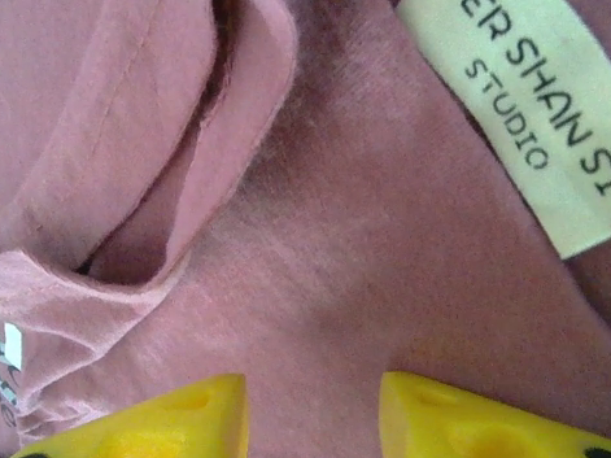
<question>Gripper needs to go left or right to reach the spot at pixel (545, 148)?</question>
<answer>right</answer>
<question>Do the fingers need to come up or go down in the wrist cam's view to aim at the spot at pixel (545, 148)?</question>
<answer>up</answer>
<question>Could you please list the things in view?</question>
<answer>Pink fabric, a pale label with dark lettering, part of another printed piece at the left edge, two yellow gripper fingers</answer>
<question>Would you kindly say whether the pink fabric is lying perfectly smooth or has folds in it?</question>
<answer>The pink fabric has folds in it.</answer>
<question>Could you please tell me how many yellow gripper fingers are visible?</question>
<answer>Two yellow fingers</answer>
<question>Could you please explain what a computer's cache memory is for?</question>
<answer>Cache memory keeps frequently used data close to the processor so it can be reached more quickly.</answer>
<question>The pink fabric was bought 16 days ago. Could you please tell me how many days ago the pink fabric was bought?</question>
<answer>The pink fabric was bought 16 days ago.</answer>
